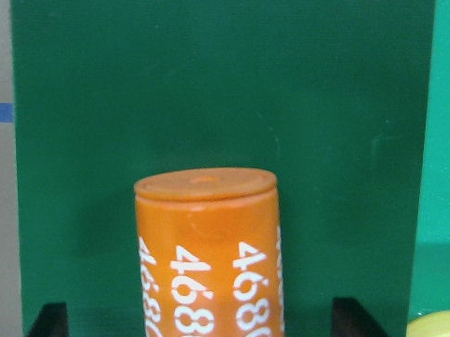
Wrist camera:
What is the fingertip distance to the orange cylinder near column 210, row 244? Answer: I estimate 49 millimeters.
